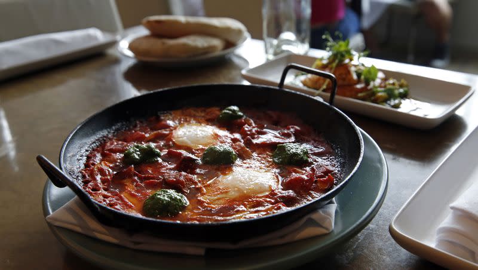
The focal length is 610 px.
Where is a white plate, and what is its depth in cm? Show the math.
Location: (419, 90)
Edge pixels: (244, 70), (462, 103)
Size in the image = sqrt((462 - 244)^2 + (103 - 70)^2) = 220 px
Physical size: about 24.3 cm
Distance = focal length * physical size / size in the image = 610 * 24.3 / 220 = 67.4 cm
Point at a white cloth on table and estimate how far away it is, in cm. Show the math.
Location: (149, 242)
Edge pixels: (46, 218), (328, 232)
Size in the image = sqrt((328 - 46)^2 + (232 - 218)^2) = 282 px
Physical size: about 20.4 cm
Distance = focal length * physical size / size in the image = 610 * 20.4 / 282 = 44.1 cm
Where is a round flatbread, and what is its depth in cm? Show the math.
Location: (195, 27)
Edge pixels: (142, 23), (246, 30)
Size in the image = sqrt((246 - 142)^2 + (30 - 23)^2) = 104 px
Physical size: about 14.7 cm
Distance = focal length * physical size / size in the image = 610 * 14.7 / 104 = 86.2 cm
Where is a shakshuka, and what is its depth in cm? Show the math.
Location: (212, 165)
Edge pixels: (81, 172), (339, 159)
Size in the image = sqrt((339 - 81)^2 + (172 - 159)^2) = 258 px
Physical size: about 22.3 cm
Distance = focal length * physical size / size in the image = 610 * 22.3 / 258 = 52.7 cm
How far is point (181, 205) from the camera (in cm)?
47.2
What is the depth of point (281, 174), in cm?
51.3
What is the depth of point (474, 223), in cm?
43.6
